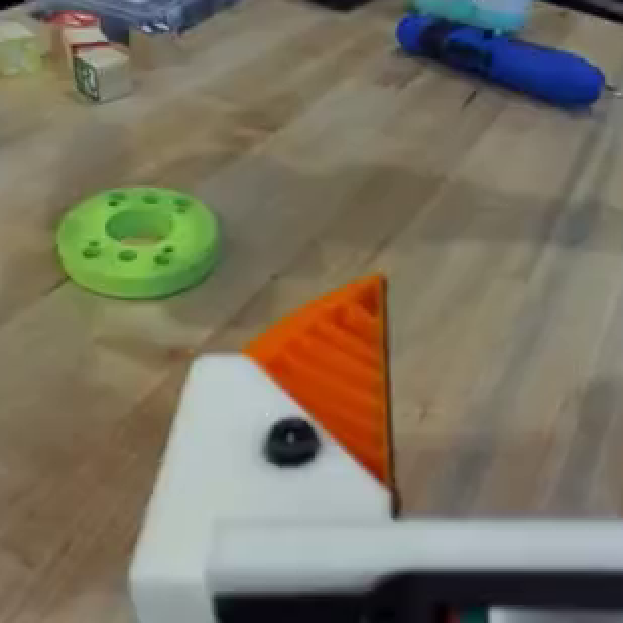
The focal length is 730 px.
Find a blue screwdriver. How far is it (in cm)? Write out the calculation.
Position in the image: (549, 75)
Opposite edges: (398, 34), (600, 88)
Size in the image = sqrt((600 - 398)**2 + (88 - 34)**2) = 209 px
Actual size ~ 20.1 cm
Distance = focal length * actual size / size in the image = 730 * 20.1 / 209 = 70.2 cm
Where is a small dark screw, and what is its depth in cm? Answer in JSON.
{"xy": [295, 438], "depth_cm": 13.5}
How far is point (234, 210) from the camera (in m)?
0.48
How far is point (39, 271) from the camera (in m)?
0.41
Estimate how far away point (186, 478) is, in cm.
13.1
